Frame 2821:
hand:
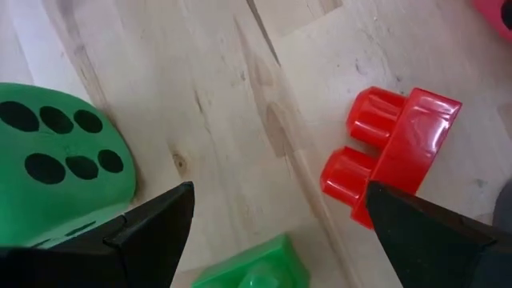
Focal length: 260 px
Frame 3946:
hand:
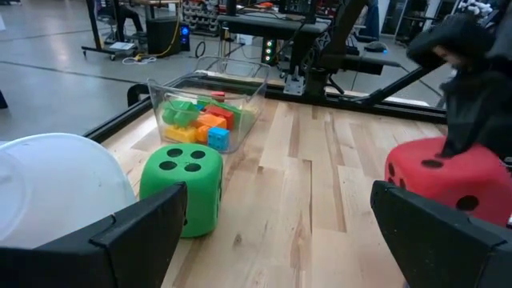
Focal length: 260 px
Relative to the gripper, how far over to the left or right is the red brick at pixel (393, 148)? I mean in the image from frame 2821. Right 5 centimeters.
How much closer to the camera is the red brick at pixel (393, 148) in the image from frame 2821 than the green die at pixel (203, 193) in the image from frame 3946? 15 centimeters.
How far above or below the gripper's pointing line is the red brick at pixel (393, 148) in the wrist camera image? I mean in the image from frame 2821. Up 2 centimeters.
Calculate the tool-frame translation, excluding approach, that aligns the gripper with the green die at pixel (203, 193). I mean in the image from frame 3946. Left 7 centimeters, down 8 centimeters.
